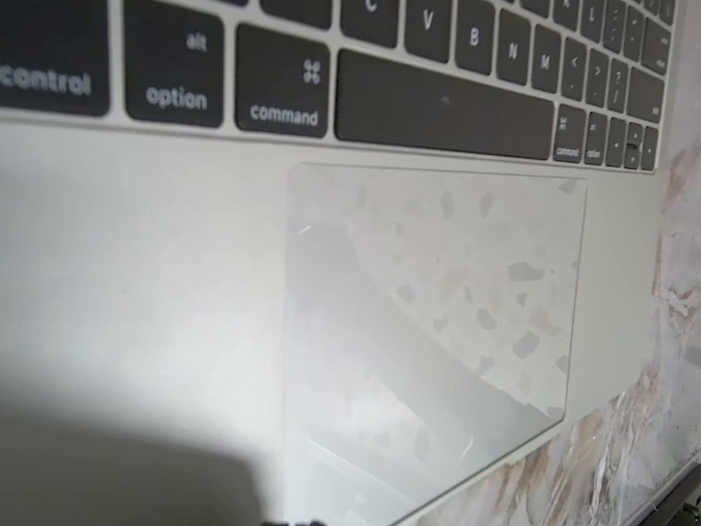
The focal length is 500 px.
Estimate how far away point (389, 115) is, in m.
0.110
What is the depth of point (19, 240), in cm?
6.8
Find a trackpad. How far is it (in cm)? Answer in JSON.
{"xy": [428, 302], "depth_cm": 13.1}
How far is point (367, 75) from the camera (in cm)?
10.4
